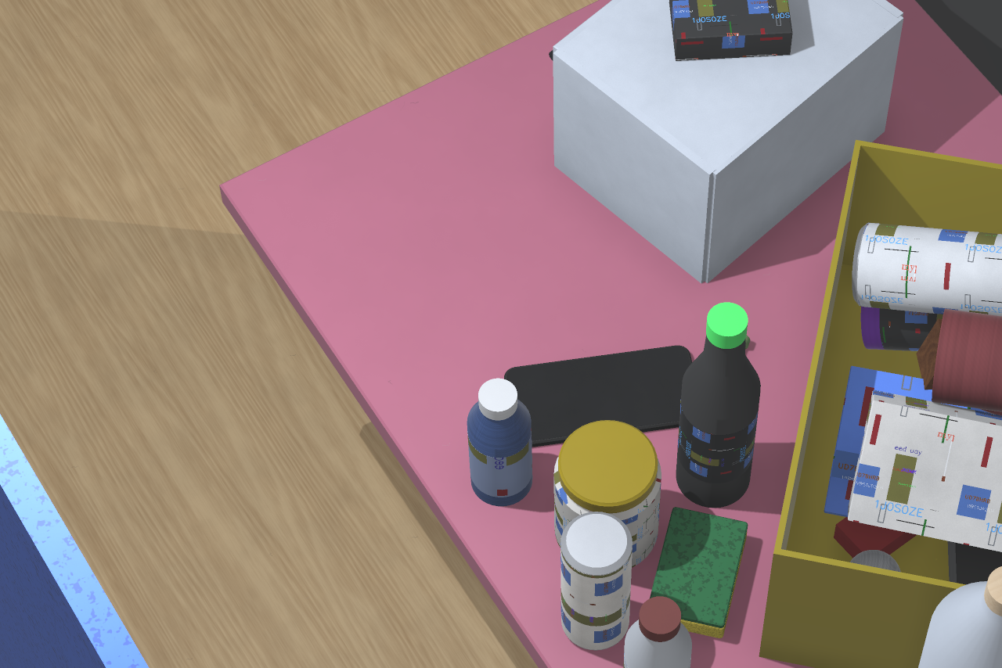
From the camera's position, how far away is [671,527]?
2033 mm

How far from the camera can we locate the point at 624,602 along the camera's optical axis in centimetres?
195.4

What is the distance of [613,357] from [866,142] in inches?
10.86

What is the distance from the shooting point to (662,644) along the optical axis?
1853mm

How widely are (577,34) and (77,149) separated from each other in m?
1.235

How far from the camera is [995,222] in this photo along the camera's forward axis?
209.4 cm

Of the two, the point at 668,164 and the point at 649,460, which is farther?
the point at 668,164

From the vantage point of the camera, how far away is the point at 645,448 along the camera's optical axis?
1.973 meters

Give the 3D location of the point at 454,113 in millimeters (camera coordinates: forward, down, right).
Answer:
(2291, -195, -41)

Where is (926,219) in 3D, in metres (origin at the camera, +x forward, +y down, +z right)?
(2.111, -0.094, 0.348)

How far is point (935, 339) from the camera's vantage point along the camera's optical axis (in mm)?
1996

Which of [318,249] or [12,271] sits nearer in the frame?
[318,249]

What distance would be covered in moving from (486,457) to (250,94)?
1.358 m

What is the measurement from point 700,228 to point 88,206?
1258mm

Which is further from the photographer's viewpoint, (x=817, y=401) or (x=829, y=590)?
(x=817, y=401)

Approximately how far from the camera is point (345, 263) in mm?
2206

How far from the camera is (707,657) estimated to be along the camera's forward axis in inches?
78.69
